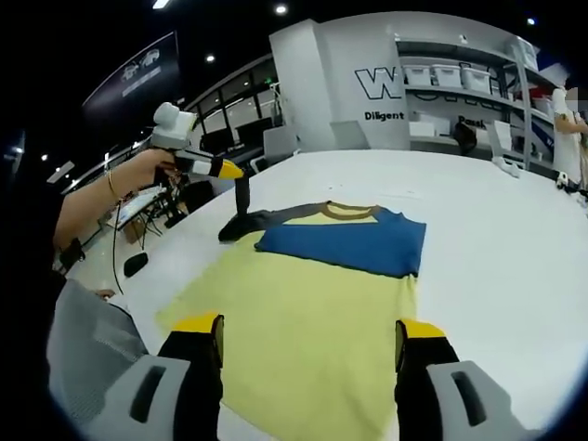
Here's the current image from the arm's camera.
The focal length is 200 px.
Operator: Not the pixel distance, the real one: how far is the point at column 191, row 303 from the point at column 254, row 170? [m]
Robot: 2.15m
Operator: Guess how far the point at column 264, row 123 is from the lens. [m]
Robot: 3.05m
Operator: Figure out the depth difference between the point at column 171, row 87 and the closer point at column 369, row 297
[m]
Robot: 3.15m
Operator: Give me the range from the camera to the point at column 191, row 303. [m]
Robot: 0.28m
